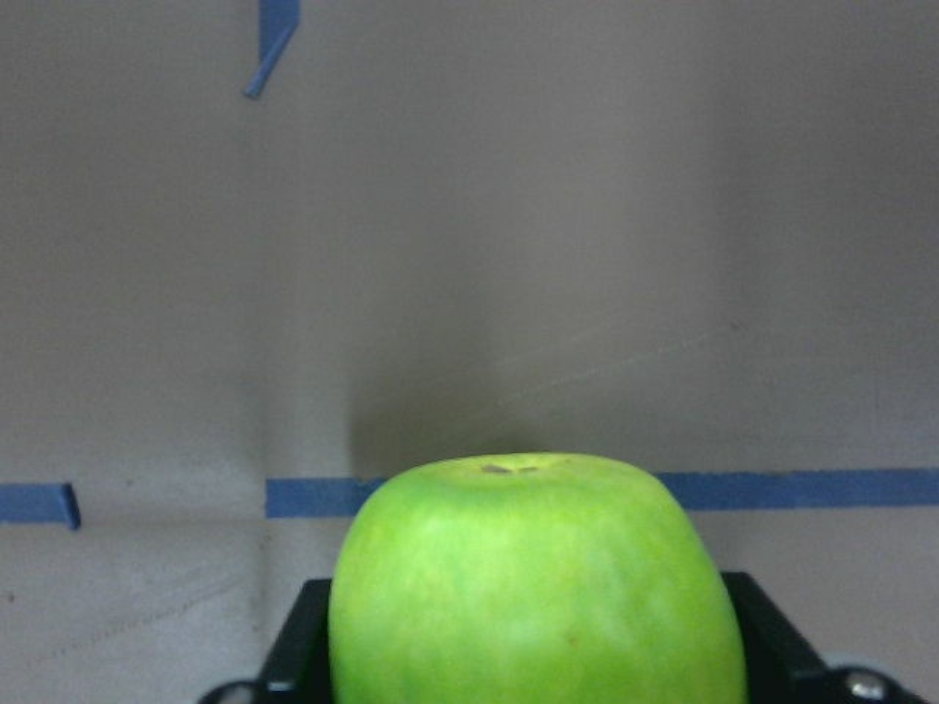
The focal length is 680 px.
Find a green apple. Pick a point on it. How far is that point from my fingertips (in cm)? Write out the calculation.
Where the fingertips would meet: pixel (522, 597), depth: about 16.0 cm
Green apple: pixel (534, 585), depth: about 11.4 cm
Forward = object depth - fingertip depth = 11.4 - 16.0 = -4.6 cm
Right of the fingertips: about -0.1 cm
Down from the fingertips: about -1.9 cm
Straight-line distance = sqrt(forward^2 + right^2 + down^2) = sqrt((-4.6)^2 + (-0.1)^2 + (-1.9)^2) = 5.0 cm
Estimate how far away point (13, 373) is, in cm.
17.0
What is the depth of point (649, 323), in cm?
17.3
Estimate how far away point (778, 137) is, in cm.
17.1
